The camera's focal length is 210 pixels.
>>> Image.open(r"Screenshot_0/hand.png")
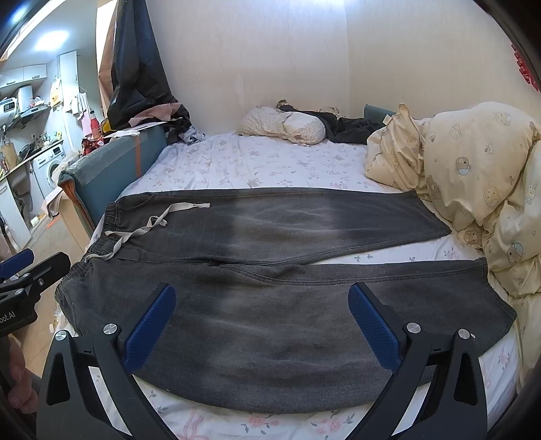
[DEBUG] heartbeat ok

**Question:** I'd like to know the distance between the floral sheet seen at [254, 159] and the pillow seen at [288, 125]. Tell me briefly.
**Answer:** 395 mm

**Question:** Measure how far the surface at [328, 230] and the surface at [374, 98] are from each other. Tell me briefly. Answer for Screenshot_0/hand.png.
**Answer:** About 1361 mm, straight-line.

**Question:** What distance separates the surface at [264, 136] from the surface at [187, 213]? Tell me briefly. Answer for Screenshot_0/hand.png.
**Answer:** ~859 mm

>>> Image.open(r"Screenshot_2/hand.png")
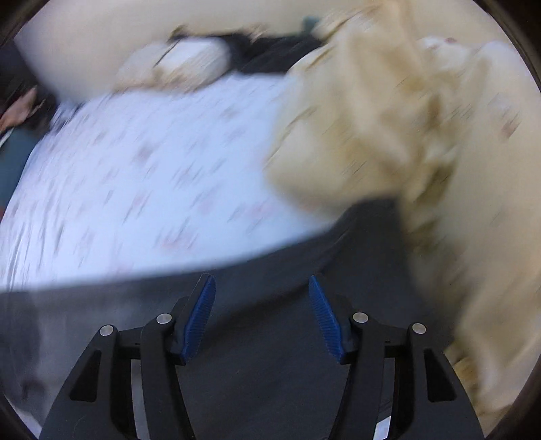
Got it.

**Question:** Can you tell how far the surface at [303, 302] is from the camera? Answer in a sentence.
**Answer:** I'd estimate 202 mm.

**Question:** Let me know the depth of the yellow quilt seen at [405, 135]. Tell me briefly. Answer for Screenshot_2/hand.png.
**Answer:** Around 142 mm.

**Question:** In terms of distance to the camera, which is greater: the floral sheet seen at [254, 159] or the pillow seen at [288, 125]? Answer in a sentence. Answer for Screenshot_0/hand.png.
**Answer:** It's the pillow.

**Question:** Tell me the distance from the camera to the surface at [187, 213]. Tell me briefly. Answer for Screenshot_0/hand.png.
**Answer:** Roughly 512 mm.

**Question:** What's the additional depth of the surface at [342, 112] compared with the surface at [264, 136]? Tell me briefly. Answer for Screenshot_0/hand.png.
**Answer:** Just about 302 mm.

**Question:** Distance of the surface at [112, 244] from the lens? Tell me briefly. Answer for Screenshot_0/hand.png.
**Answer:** Estimated at 418 mm.

